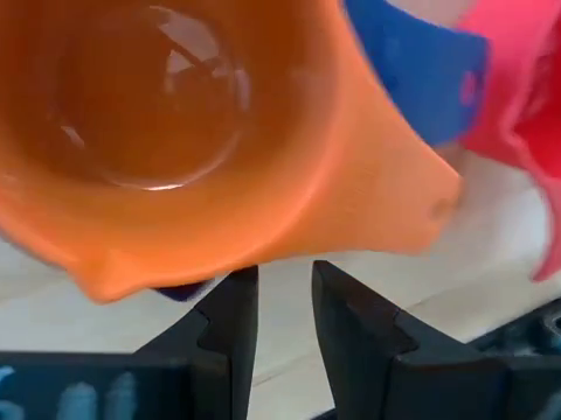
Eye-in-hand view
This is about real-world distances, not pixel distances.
Input: Give me the direct distance from point <265, 182> to point <378, 254>.
Output: about 10.3 centimeters
Input: Point <265, 182> and point <50, 251>: which is further from the camera?
Output: point <265, 182>
Input: Guess how far point <110, 77> is from the lens.
Output: about 11.0 centimeters
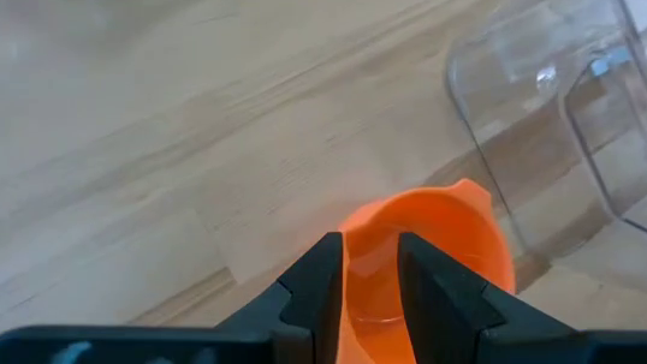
Input: Give me the direct distance from point <414, 311> to point <433, 172>.
Output: about 13.7 centimeters
Input: Point <94, 226> and point <414, 311>: which is further from the camera?
Output: point <94, 226>
Input: Guess how far point <609, 165> is from the lens.
Output: about 24.6 centimeters
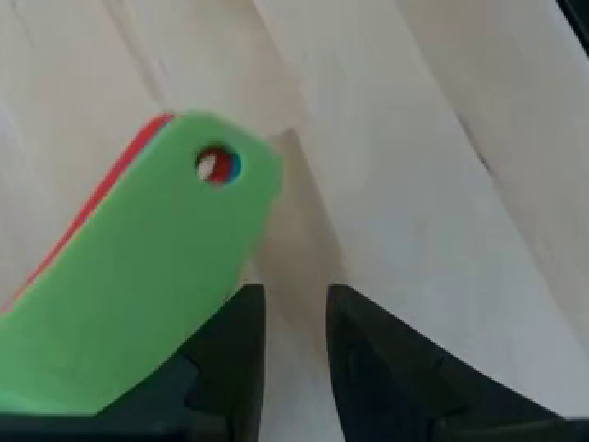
Input: Give me the direct distance from point <5, 27> to point <141, 94>.
Output: about 5.3 centimeters
Input: Guess how far point <92, 86> is from the lens.
Output: about 17.3 centimeters
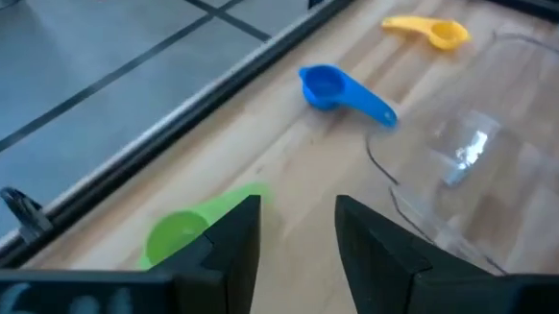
Input: Give me the direct distance from point <282, 109> to point <347, 67>.
Output: about 13.0 centimeters
Input: Guess how far point <460, 168> is from the lens.
Output: about 36.8 centimeters
